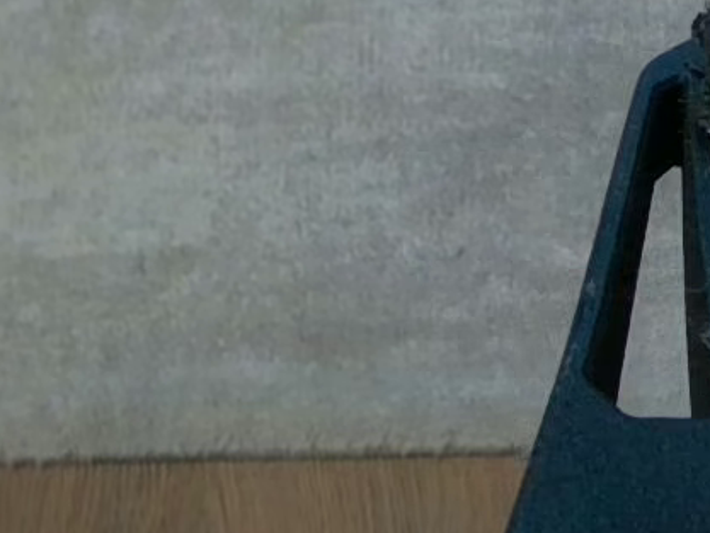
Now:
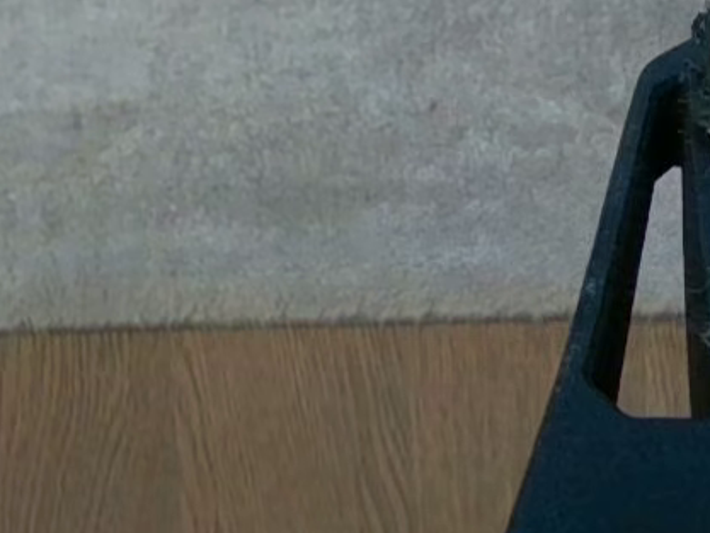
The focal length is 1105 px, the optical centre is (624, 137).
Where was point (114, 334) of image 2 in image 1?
[153, 465]
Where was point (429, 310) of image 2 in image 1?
[449, 441]
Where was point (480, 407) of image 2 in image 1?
out of view
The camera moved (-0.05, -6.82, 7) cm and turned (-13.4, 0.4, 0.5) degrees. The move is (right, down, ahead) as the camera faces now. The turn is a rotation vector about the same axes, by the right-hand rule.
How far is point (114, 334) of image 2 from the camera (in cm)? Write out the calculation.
Same point in image 1: (153, 465)
Lens distortion: small
With the camera's turn undone = (153, 465) rotated by (13.4, -0.4, -0.5) degrees = (165, 202)
Parallax in y = 202 - 334 = -132 px
Pixels from centre = 202 - 137 = 65 px
Depth = (focal length × move down - pixels from centre × move ahead) / parallax = (1105 × (-6.82) - 65 × 7) / (-132) = (-7536.1 - 455) / (-132) = -7991.1 / (-132) = 60.5 cm
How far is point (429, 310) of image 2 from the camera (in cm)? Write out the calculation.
Same point in image 1: (449, 441)
Lens distortion: small
With the camera's turn undone = (449, 441) rotated by (13.4, -0.4, -0.5) degrees = (449, 177)
Parallax in y = 177 - 310 = -133 px
Pixels from centre = 177 - 137 = 40 px
Depth = (focal length × move down - pixels from centre × move ahead) / parallax = (1105 × (-6.82) - 40 × 7) / (-133) = (-7536.1 - 280) / (-133) = -7816.1 / (-133) = 58.8 cm
